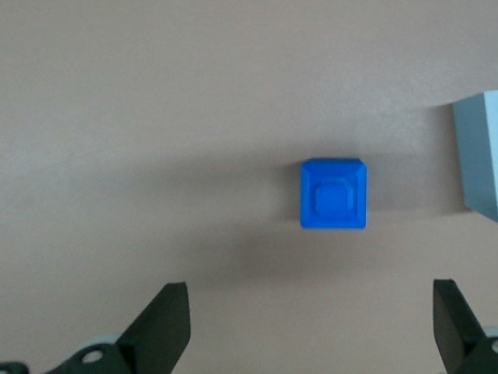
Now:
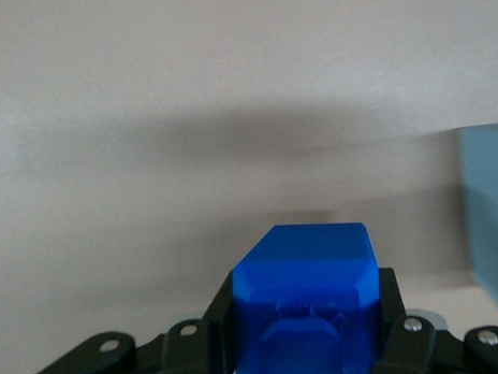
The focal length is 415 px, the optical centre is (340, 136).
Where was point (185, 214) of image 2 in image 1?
[268, 164]
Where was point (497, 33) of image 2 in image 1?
[478, 39]
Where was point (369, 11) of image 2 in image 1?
[391, 25]
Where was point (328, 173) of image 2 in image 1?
[366, 135]
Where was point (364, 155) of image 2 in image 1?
[389, 122]
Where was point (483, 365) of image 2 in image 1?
on the gripper
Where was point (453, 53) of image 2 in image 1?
[448, 52]
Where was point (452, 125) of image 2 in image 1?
[449, 101]
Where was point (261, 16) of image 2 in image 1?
[319, 30]
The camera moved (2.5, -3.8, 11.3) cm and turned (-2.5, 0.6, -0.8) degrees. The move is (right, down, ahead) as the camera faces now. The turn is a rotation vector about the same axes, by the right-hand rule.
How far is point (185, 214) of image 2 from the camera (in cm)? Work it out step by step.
Match in image 1: (268, 164)
Lens distortion: small
Corrected for the turn = (268, 164) rotated by (2.5, -0.6, 0.8) degrees = (263, 145)
Shift in x = 263 - 185 = 78 px
Pixels from centre = 263 - 340 = -77 px
Depth = (focal length * move right - pixels from centre * move ahead) / shift = (415 * 2.5 - (-77) * 11.3) / 78 = (1037.5 - (-870.1)) / 78 = 1907.6 / 78 = 24.5 cm
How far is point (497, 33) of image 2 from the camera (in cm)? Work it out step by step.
Match in image 1: (478, 39)
Lens distortion: small
Corrected for the turn = (478, 39) rotated by (2.5, -0.6, 0.8) degrees = (476, 22)
Shift in x = 476 - 497 = -21 px
Pixels from centre = 476 - 340 = 136 px
Depth = (focal length * move right - pixels from centre * move ahead) / shift = (415 * 2.5 - 136 * 11.3) / (-21) = (1037.5 - 1536.8) / (-21) = -499.3 / (-21) = 23.8 cm
